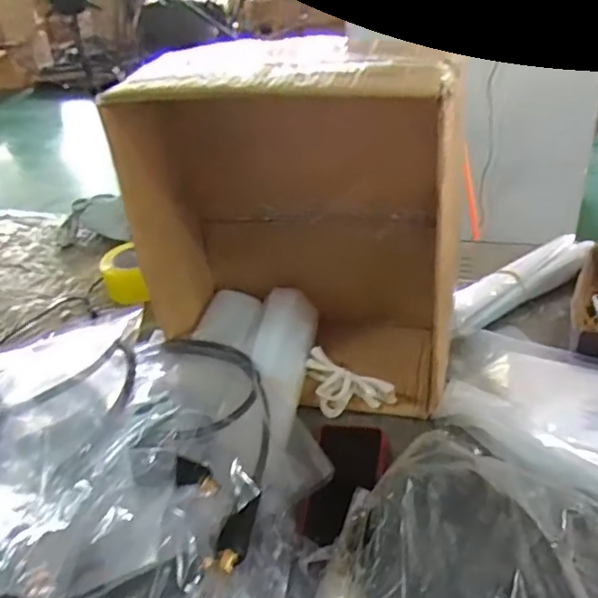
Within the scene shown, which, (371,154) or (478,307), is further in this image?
(478,307)

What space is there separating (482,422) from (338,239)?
0.294 meters

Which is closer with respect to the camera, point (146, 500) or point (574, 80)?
point (146, 500)

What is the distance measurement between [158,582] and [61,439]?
5.66 inches

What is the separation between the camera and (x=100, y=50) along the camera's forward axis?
2433 mm

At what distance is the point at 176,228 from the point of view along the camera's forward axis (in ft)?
2.300

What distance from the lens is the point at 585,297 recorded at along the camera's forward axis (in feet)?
2.601

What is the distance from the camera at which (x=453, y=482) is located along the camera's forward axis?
0.538m

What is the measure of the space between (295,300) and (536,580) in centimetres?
45.9

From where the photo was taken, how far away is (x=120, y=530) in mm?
434

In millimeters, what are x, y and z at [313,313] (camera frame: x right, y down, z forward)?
(21, 20, 808)

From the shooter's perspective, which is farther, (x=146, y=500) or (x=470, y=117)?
(x=470, y=117)

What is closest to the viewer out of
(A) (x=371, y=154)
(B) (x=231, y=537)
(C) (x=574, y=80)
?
(B) (x=231, y=537)

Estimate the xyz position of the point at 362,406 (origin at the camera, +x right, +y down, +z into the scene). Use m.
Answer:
(0.079, 0.133, 0.708)

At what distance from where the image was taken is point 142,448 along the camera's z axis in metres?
0.485

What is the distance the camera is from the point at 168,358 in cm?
71.7

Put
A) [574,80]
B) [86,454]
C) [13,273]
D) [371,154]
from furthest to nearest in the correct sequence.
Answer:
[574,80] → [13,273] → [371,154] → [86,454]

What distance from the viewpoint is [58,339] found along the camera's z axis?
62.8 centimetres

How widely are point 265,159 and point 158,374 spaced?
30.5 centimetres

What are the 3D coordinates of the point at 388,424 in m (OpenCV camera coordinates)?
(0.111, 0.155, 0.706)

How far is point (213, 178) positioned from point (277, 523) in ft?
1.468

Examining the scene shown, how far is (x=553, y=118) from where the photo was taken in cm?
140.0

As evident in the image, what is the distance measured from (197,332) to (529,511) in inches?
18.24
